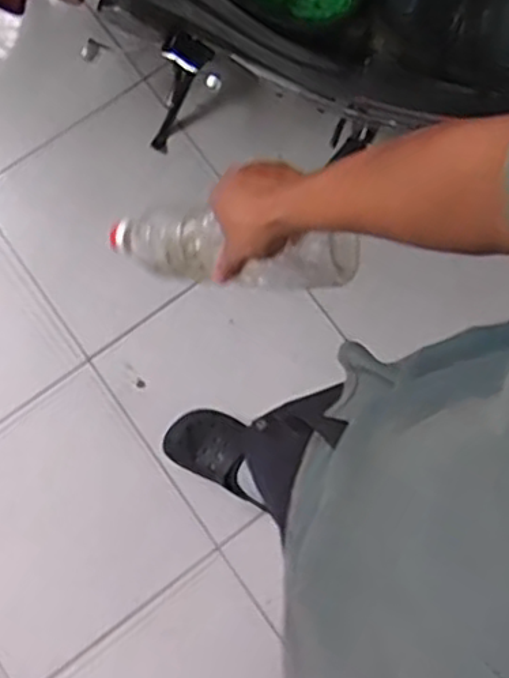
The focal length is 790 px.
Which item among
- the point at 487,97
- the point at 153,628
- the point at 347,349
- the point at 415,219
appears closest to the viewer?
the point at 415,219

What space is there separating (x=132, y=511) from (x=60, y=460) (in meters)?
0.166

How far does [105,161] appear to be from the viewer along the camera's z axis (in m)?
1.673

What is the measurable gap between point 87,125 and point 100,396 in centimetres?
57.6

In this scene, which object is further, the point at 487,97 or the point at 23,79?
the point at 23,79

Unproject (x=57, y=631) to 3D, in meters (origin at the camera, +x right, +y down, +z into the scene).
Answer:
(-0.355, 0.517, 1.482)

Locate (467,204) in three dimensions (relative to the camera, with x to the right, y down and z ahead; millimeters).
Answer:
(133, -85, 493)

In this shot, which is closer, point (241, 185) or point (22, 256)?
point (241, 185)

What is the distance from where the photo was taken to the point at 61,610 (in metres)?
1.488

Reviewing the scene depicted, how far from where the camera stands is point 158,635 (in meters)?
1.492

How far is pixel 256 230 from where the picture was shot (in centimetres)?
65.6

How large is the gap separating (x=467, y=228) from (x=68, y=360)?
115.3 centimetres

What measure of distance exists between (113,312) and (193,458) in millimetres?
331

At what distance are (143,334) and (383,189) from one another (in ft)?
3.515

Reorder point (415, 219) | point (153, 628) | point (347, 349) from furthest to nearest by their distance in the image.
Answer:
1. point (153, 628)
2. point (347, 349)
3. point (415, 219)

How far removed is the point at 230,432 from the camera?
1491 mm

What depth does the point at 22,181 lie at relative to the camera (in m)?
1.633

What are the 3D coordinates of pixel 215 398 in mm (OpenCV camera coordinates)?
(-76, 108, 1544)

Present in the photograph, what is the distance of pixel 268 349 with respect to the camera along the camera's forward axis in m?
1.548

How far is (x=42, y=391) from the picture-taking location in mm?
1531

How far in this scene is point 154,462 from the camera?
152.3 cm

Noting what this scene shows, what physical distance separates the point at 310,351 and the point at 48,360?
1.669 feet

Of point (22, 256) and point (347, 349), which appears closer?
point (347, 349)
